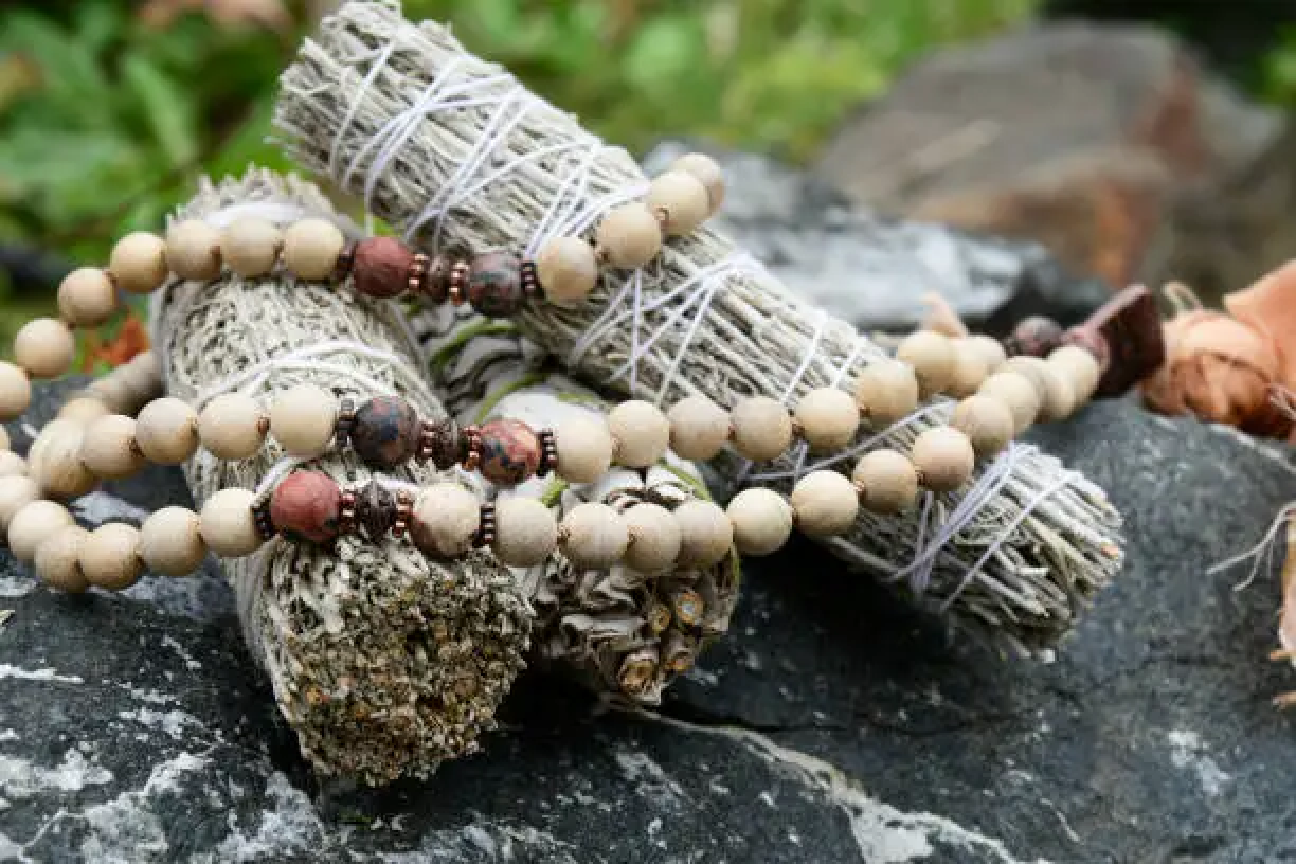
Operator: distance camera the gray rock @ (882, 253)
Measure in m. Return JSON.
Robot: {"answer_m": 0.40}
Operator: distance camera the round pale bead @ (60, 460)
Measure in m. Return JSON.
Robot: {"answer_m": 0.29}
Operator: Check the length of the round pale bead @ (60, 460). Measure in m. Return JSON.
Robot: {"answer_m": 0.01}
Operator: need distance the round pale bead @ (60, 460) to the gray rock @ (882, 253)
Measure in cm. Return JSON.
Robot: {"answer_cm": 16}
